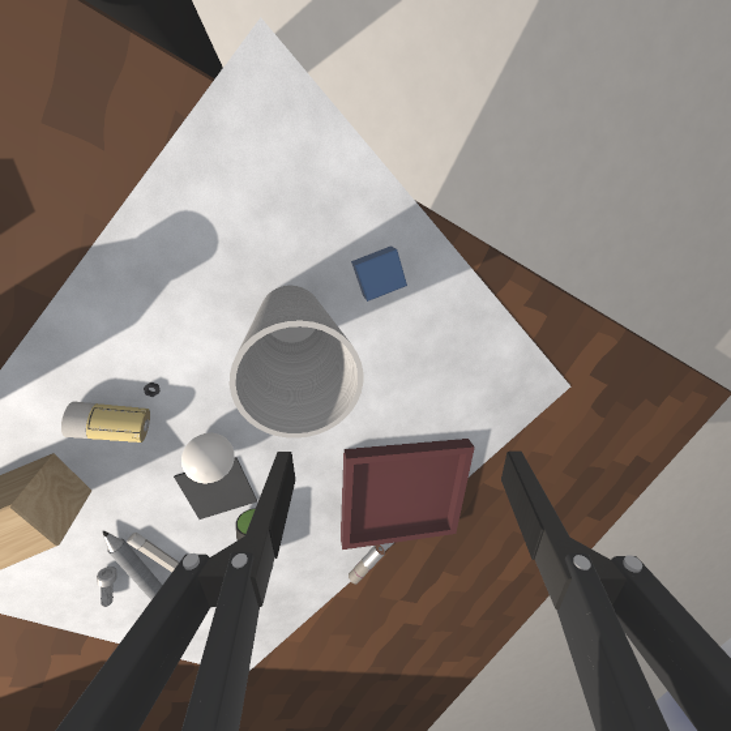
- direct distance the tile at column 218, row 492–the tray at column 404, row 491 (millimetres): 181
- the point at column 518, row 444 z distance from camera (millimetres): 406
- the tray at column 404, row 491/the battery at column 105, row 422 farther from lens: tray
